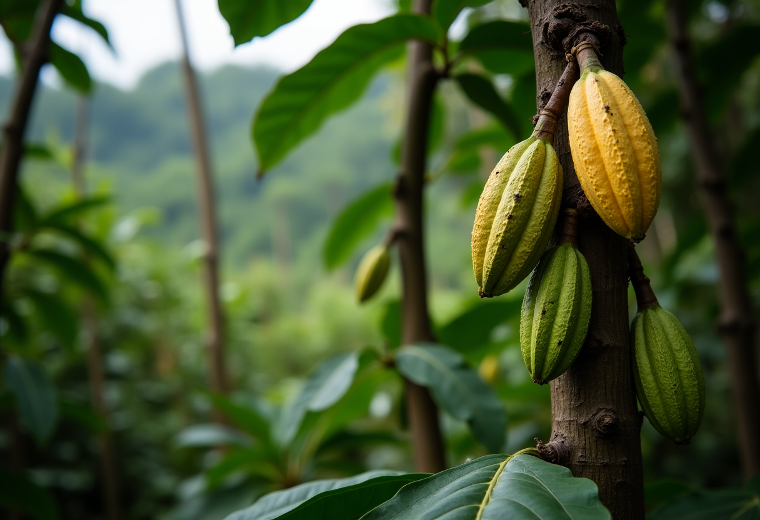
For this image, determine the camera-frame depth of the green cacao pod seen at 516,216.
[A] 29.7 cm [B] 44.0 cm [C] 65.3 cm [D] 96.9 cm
C
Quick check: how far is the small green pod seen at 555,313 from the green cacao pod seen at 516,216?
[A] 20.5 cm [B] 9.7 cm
B
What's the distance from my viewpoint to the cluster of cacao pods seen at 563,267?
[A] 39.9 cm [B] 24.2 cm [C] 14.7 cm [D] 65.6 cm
D
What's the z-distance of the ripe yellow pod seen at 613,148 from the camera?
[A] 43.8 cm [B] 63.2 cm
B
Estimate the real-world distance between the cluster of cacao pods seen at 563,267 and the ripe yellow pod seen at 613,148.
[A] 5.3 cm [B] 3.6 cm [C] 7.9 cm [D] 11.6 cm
D
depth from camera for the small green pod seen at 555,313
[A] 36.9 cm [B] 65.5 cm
B
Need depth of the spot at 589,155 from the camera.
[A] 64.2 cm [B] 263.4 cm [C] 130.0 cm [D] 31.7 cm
A
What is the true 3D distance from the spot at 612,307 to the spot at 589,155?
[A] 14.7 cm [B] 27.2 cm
A
